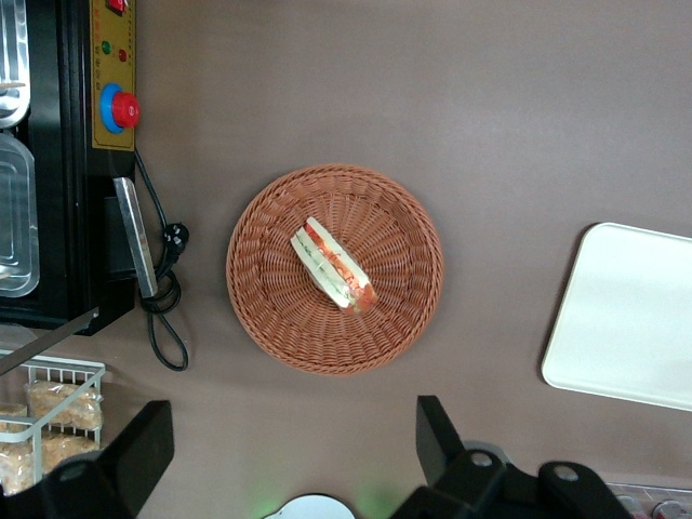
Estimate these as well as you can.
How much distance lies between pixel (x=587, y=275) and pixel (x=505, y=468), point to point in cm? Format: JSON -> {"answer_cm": 60.7}
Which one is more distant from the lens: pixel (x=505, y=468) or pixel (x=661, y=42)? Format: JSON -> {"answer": "pixel (x=661, y=42)"}
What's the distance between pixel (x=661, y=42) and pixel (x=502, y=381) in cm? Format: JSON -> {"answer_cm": 51.8}
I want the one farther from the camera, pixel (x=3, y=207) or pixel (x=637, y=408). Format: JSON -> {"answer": "pixel (x=637, y=408)"}
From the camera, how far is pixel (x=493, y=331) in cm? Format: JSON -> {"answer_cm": 64.4}
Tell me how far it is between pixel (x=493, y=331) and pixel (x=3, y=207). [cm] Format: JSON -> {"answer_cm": 65.6}
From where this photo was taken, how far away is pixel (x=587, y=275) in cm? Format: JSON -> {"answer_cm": 62.1}
